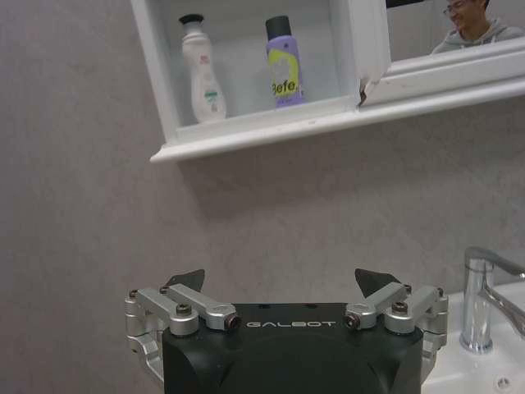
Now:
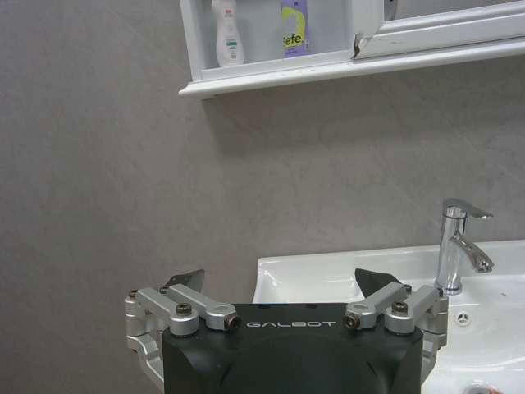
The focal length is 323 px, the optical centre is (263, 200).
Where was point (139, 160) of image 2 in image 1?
[104, 232]
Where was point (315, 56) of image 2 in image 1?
[313, 105]
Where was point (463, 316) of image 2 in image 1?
[504, 381]
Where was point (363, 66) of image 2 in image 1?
[372, 114]
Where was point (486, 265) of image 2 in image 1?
out of view
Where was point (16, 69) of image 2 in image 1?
out of view
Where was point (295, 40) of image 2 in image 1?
[288, 87]
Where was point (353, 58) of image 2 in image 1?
[358, 106]
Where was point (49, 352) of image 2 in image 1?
out of view
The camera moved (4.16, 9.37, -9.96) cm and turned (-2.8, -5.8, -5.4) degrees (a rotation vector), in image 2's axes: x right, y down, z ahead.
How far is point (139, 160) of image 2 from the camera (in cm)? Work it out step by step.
Match in image 1: (104, 232)
Lens distortion: small
Corrected for the turn = (104, 232) rotated by (2.8, 5.8, 5.4) degrees = (142, 202)
Shift in y = 202 - 160 = 42 px
Pixels from centre = 202 - 200 = 2 px
Depth = (focal length * move down - pixels from centre * move ahead) / shift = (323 * 9.37 - 2 * (-9.96)) / 42 = (3026.51 - (-19.92)) / 42 = 3046.43 / 42 = 72.5 cm
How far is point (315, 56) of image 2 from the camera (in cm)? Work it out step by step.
Match in image 1: (313, 105)
Lens distortion: small
Corrected for the turn = (313, 105) rotated by (2.8, 5.8, 5.4) degrees = (358, 92)
Shift in x = 358 - 315 = 43 px
Pixels from centre = 358 - 263 = 95 px
Depth = (focal length * move right - pixels from centre * move ahead) / shift = (323 * 4.16 - 95 * (-9.96)) / 43 = (1343.68 - (-946.2)) / 43 = 2289.88 / 43 = 53.3 cm
